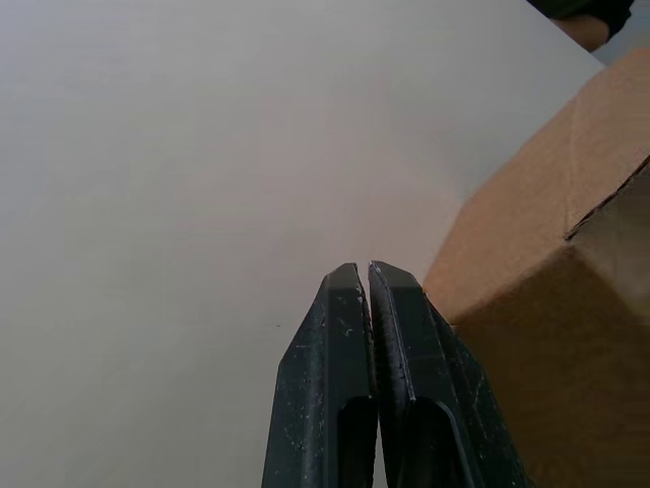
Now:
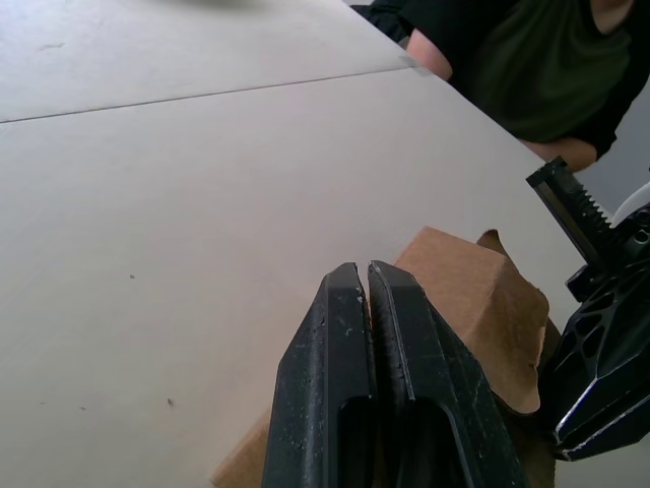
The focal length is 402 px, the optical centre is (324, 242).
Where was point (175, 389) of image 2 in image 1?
hidden
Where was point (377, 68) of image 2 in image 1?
out of view
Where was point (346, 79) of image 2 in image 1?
out of view
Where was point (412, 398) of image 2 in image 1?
on the gripper
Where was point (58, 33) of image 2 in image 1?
out of view
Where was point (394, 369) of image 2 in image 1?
on the gripper
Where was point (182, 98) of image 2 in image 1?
out of view
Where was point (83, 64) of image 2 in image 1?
out of view
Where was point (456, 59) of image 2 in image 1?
out of view
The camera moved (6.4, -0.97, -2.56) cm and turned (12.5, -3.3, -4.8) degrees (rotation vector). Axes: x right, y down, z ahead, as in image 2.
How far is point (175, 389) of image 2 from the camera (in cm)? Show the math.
In image 1: hidden, so can't triangulate
Estimated depth ≈ 13.3 cm
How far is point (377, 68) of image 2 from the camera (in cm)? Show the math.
In image 1: out of view, so can't triangulate
Estimated depth ≈ 44.8 cm
